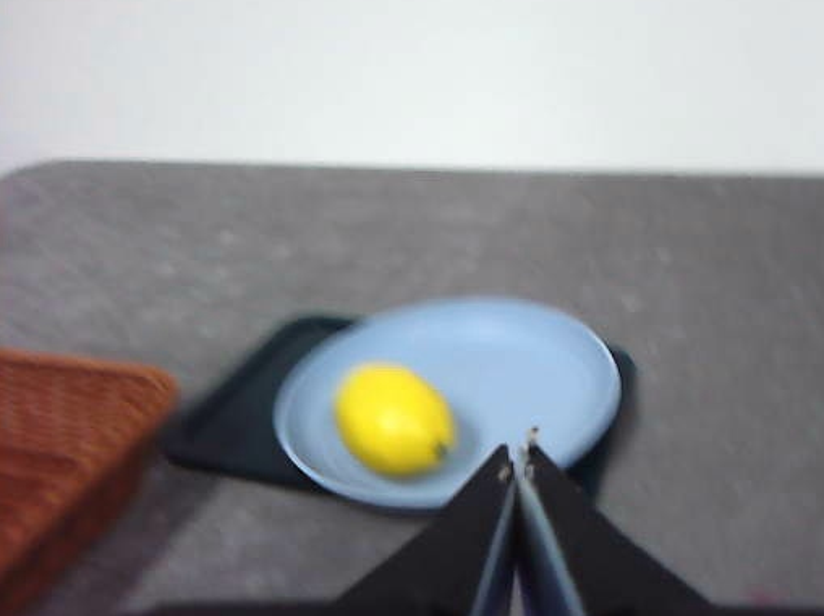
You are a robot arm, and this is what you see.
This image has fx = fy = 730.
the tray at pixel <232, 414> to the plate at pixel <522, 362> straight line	19 cm
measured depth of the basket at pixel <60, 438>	44 cm
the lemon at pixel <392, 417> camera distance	38 cm
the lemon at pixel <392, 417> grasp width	7 cm
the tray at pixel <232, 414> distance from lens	47 cm
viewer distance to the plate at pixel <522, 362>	48 cm
